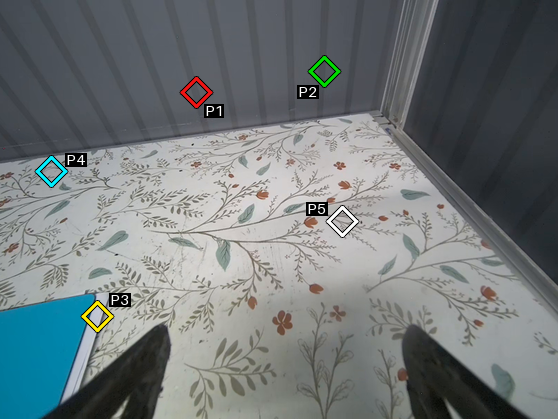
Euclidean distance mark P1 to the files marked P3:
13.6 in.
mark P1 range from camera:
16.3 in.
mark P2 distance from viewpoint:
16.3 in.
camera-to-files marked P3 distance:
8.3 in.
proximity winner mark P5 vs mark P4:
Mark P5.
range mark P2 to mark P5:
11.4 in.
